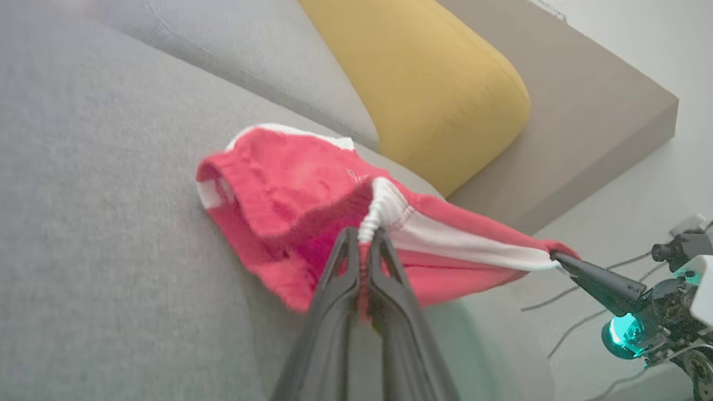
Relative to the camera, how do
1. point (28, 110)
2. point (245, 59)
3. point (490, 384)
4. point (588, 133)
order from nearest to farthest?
point (28, 110), point (490, 384), point (245, 59), point (588, 133)

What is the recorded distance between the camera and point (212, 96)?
318 millimetres

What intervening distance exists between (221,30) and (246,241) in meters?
0.48

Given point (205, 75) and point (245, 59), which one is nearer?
point (205, 75)

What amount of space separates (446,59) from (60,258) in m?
0.84

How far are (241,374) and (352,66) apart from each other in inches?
40.28

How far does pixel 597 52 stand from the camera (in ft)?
2.76

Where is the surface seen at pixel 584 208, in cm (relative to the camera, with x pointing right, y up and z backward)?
(70.7, -2.5, -94.2)

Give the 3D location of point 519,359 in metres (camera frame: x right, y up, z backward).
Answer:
(0.223, -0.218, -0.408)

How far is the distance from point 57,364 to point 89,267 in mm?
44

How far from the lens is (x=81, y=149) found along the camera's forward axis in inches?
7.07

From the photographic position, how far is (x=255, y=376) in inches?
6.46

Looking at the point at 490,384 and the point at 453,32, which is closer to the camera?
the point at 490,384

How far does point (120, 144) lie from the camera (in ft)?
0.65

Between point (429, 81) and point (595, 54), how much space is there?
484 millimetres

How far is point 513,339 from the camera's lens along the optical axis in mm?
436

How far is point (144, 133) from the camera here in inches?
8.60

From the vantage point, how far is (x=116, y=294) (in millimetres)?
145

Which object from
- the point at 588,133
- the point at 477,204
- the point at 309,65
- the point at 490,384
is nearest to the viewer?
the point at 490,384

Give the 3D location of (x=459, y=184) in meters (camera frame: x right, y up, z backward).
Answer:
(0.323, 0.051, -0.980)

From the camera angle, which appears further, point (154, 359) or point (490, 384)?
point (490, 384)

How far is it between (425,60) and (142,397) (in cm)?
88.9

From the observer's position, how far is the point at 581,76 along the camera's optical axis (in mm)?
854
